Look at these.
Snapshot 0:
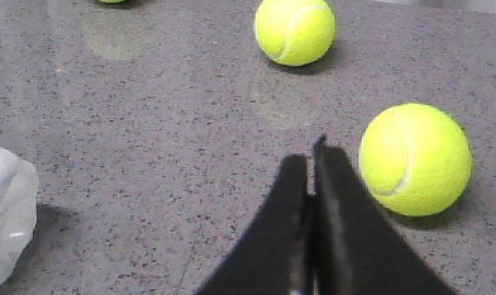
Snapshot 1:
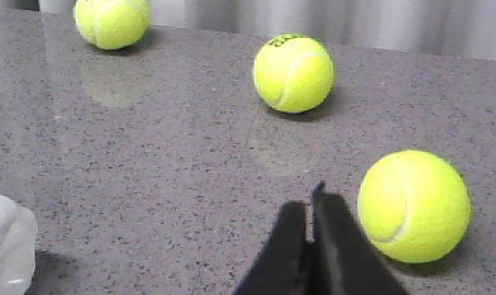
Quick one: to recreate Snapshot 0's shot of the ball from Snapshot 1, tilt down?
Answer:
yes
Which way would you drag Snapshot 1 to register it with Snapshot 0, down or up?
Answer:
up
